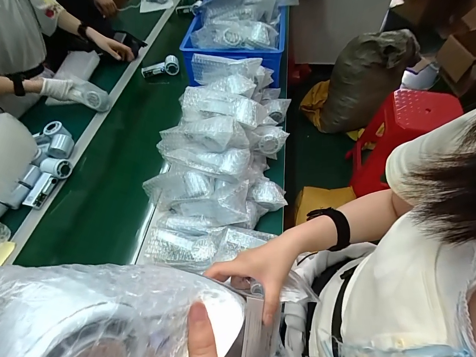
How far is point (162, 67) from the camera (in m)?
1.006
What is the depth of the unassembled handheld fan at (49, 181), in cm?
70.9
